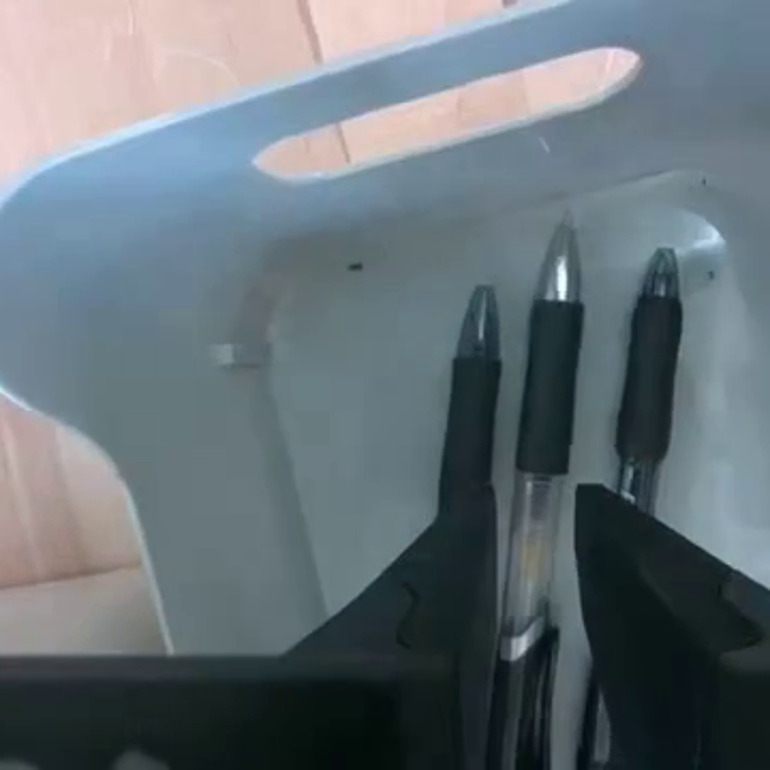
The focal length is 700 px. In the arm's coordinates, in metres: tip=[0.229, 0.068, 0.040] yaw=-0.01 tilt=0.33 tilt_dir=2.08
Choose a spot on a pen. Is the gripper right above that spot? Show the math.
Pen: at (546, 364)
Where the gripper would land: (549, 456)
Gap right in the picture ≈ -0.001 m
Gap up in the picture ≈ 0.021 m
Picture right, in the arm's axes = (cos(yaw), sin(yaw)) = (cos(-0.01), sin(-0.01)) = (1.000, -0.010)
Picture up, in the arm's axes = (-sin(yaw), cos(yaw)) = (0.010, 1.000)
Move = gap right × picture right + gap up × picture up = -0.001 × (1.000, -0.010) + 0.021 × (0.010, 1.000) = (-0.001, 0.021) m
Goal = tip + move = (0.229, 0.068) + (-0.001, 0.021) = (0.228, 0.089) m
Length of the move = √((-0.001)² + 0.021²) = 0.021 m
Lined up (within 0.02 m)? 0.021 ≥ 0.02, so no
